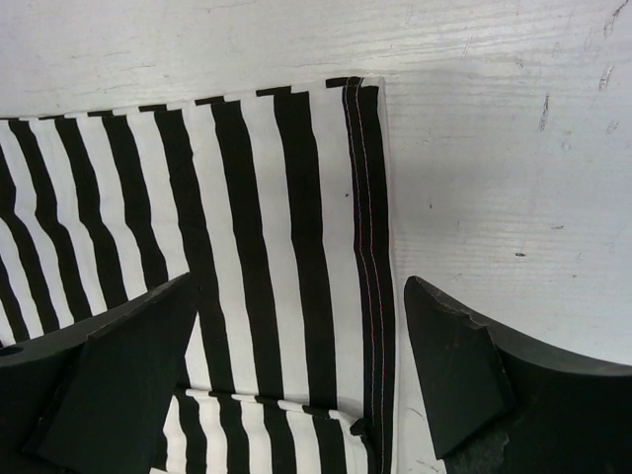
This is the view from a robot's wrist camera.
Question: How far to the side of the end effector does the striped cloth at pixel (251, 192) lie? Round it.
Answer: Left by 3 cm

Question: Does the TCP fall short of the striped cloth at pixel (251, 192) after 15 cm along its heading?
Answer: No

